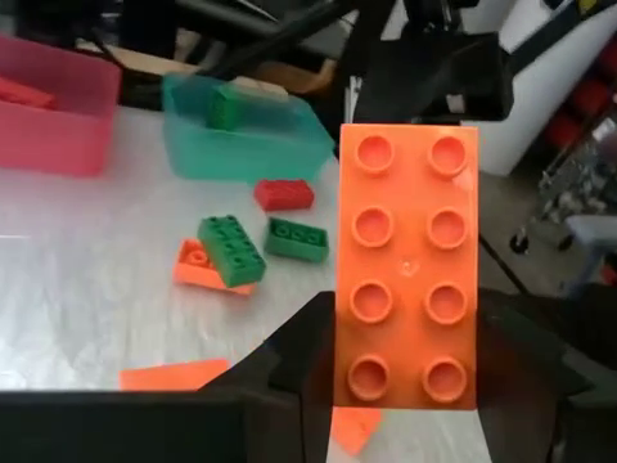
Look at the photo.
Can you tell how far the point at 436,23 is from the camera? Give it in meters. about 0.190 meters
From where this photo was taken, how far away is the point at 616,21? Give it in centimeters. about 223.2 centimeters
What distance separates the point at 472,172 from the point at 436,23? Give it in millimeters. about 130 millimeters
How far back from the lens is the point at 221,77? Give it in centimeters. about 53.6 centimeters
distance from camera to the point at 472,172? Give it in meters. about 0.093 meters
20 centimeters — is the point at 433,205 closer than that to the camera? yep
